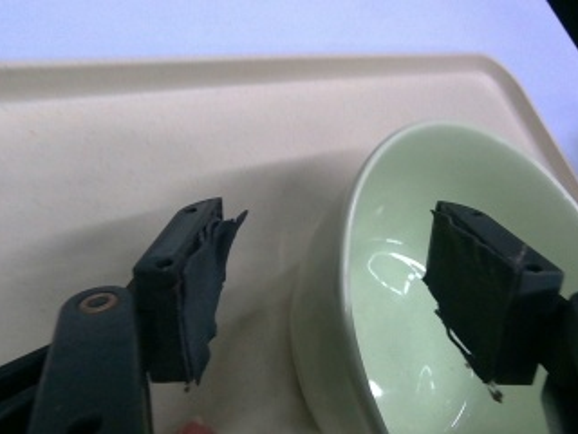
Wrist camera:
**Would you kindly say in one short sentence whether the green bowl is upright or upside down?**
The green bowl is upright.

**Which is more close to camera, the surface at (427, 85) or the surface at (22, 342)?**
the surface at (22, 342)

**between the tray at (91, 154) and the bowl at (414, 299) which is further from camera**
the bowl

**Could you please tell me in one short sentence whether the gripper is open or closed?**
The gripper is open.

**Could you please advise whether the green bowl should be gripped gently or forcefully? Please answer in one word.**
Gently

